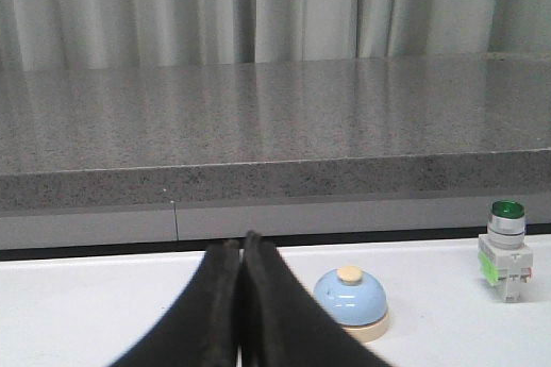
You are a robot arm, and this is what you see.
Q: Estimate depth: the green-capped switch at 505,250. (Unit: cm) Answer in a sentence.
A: In camera coordinates, the green-capped switch at 505,250 has a depth of 43.1 centimeters.
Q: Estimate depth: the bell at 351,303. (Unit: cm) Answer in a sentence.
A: In camera coordinates, the bell at 351,303 has a depth of 40.2 centimeters.
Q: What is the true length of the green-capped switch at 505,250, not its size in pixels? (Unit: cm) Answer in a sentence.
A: The longest side of the green-capped switch at 505,250 is approximately 8.5 centimeters.
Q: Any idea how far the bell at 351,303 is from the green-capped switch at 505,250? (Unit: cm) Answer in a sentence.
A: Measured point to point, the bell at 351,303 and the green-capped switch at 505,250 are 14.0 centimeters apart.
